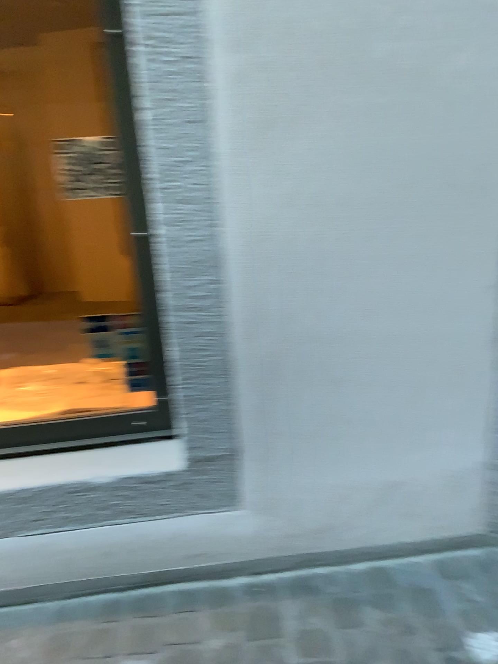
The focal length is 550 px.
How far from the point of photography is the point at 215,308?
4.55 feet

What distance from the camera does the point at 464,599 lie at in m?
1.50

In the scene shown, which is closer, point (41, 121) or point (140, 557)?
point (140, 557)

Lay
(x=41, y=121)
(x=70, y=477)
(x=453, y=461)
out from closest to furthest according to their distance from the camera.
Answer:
(x=70, y=477) < (x=453, y=461) < (x=41, y=121)

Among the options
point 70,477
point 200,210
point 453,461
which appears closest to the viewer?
point 200,210

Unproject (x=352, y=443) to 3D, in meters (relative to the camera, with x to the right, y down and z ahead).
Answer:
(0.29, 0.33, 1.53)

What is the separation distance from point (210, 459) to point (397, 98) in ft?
3.35

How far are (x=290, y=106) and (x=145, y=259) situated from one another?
55cm

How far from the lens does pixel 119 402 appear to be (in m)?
1.66

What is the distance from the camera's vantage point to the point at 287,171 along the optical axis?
1303 mm

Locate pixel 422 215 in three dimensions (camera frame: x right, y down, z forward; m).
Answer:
(0.43, -0.27, 1.37)

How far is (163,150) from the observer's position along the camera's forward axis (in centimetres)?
127

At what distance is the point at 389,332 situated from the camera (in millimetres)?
1446

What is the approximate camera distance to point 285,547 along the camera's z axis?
161cm

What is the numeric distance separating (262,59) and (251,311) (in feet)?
1.90

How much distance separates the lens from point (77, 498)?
1501 millimetres

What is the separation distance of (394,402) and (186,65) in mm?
992

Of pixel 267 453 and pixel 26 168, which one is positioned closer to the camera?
pixel 267 453

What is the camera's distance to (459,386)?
1525 millimetres

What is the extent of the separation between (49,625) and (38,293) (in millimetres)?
3251

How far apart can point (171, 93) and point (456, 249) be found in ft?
2.59

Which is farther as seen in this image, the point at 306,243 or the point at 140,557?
the point at 140,557

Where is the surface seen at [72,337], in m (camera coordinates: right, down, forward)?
(-1.25, 0.09, 3.95)
